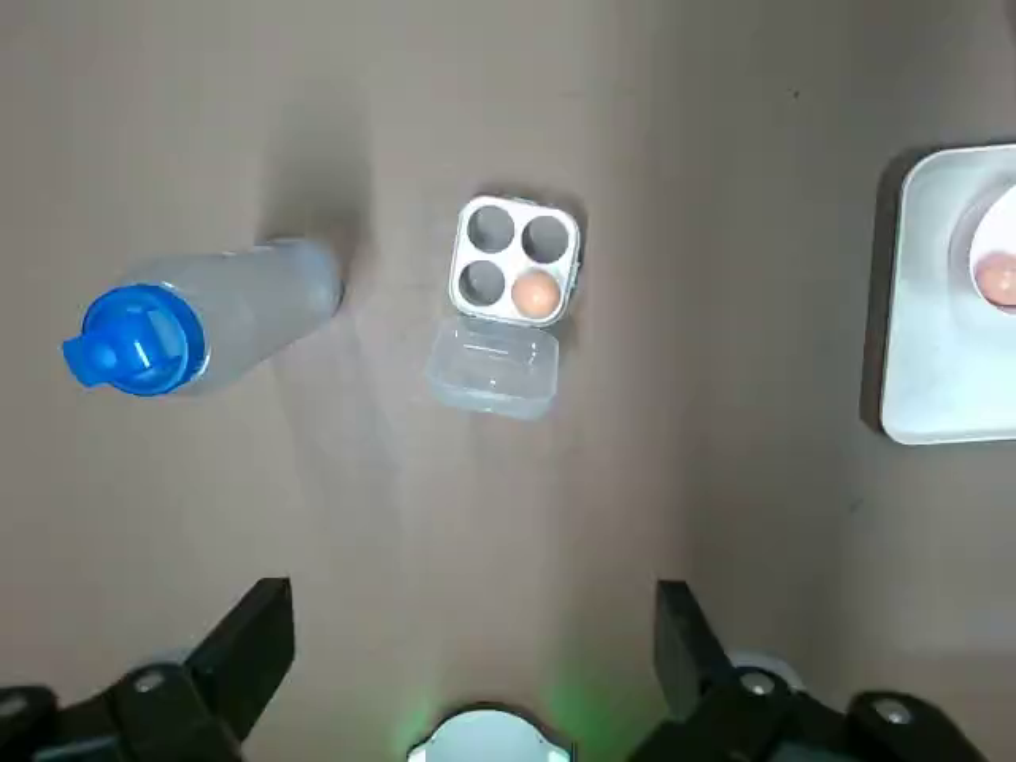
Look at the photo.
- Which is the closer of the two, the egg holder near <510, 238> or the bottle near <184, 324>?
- The bottle.
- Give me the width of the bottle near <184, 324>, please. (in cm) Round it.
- 9 cm.
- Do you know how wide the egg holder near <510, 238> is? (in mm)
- 109 mm.
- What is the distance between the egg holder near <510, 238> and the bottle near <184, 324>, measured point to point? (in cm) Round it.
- 29 cm.
